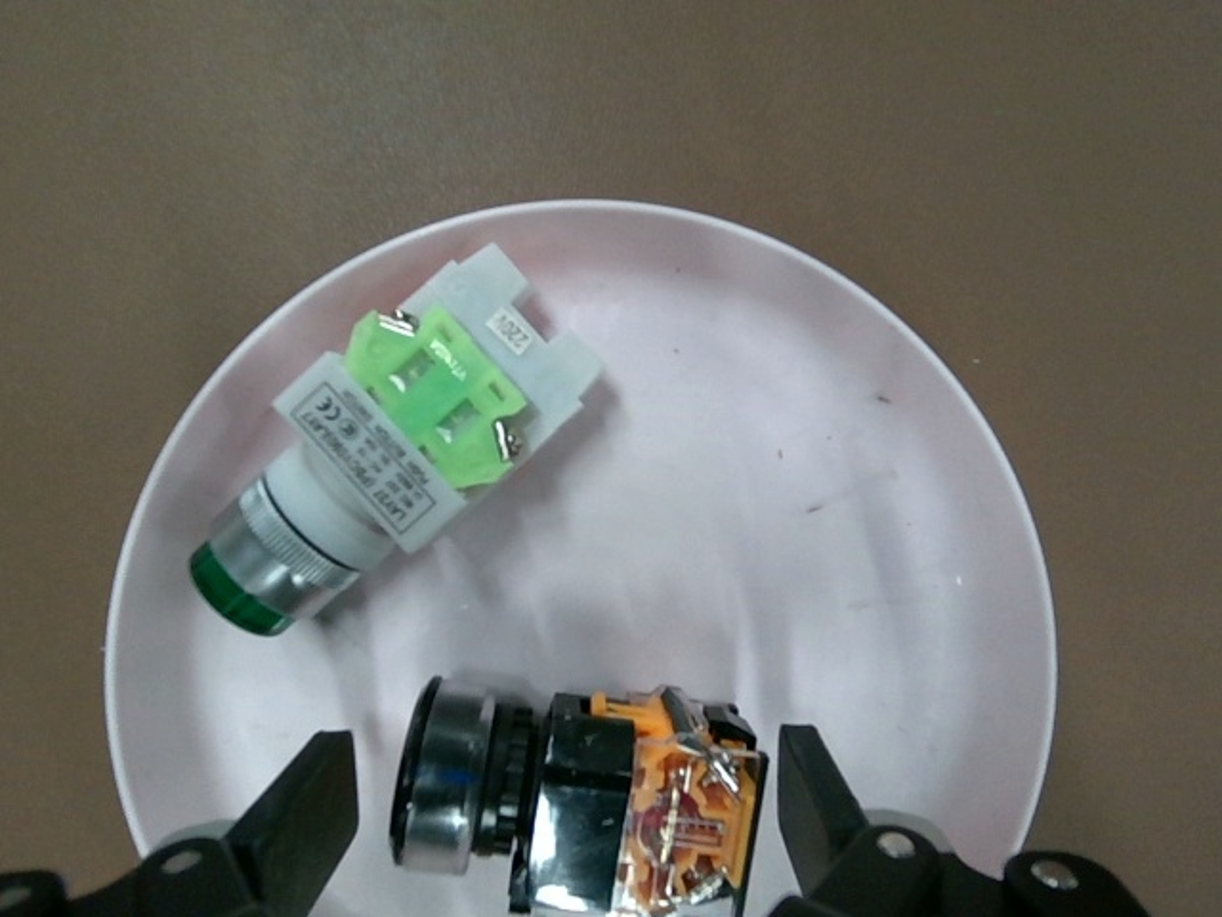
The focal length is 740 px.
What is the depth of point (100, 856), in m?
0.162
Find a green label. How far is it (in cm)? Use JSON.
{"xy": [413, 428], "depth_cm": 13.1}
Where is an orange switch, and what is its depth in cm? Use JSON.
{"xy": [590, 793], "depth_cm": 13.5}
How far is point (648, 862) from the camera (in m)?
0.136
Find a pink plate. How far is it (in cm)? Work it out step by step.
Location: (820, 480)
Opposite edges: (112, 594), (1029, 516)
Apparent size = √((1029 − 112)² + (594 − 516)²) = 920 px
Physical size ≈ 18.1 cm
Distance = focal length × physical size ÷ apparent size = 740 × 18.1 ÷ 920 = 14.6 cm
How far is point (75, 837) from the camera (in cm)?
16.2
